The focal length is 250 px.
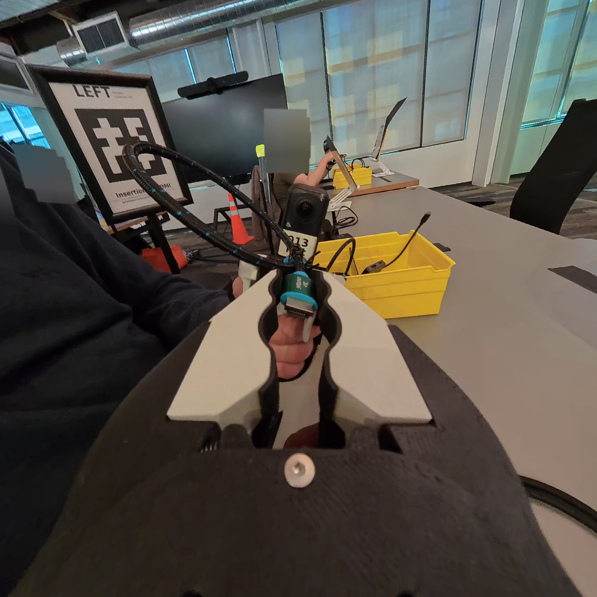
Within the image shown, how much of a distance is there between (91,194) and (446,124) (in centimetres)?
549.7

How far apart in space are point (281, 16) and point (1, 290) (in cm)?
550.0

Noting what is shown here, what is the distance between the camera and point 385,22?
12.242 feet

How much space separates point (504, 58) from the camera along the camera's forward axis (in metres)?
3.578

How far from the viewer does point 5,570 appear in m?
0.165

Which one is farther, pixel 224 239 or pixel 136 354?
pixel 136 354

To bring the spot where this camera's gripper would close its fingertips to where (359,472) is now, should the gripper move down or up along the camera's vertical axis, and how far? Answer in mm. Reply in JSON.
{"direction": "down", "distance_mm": 49}

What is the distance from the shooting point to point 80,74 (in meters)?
0.543

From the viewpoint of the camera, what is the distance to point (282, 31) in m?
3.847

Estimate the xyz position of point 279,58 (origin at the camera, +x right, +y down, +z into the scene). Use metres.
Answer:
(-0.309, -3.815, 3.988)

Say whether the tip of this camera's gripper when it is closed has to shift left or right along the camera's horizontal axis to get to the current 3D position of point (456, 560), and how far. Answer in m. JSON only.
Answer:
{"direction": "right", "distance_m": 0.024}

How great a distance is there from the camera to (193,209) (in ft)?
16.026

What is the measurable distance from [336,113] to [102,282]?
5.182 meters

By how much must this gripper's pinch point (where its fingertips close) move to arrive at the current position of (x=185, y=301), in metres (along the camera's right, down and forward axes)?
(-0.164, 0.020, 0.210)

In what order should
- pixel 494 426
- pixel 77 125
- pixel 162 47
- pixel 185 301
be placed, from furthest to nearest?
pixel 162 47 > pixel 77 125 > pixel 185 301 > pixel 494 426

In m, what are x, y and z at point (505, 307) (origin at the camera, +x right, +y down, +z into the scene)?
(0.363, 0.016, 0.439)

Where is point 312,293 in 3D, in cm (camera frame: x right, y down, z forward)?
(0.7, -0.3, 13.5)

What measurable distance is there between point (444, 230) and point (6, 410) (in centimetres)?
101.6

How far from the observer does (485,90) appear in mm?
3977

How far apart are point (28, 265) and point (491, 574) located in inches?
13.84

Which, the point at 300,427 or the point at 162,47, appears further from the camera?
the point at 162,47

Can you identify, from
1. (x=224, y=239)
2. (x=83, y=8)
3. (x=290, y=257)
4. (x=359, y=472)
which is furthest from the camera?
(x=83, y=8)

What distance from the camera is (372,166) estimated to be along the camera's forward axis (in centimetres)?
409.0

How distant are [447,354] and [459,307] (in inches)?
5.38

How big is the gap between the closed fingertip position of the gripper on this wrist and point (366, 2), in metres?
5.613

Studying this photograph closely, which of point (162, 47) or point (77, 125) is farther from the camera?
point (162, 47)

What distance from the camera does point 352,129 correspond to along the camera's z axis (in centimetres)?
442.0
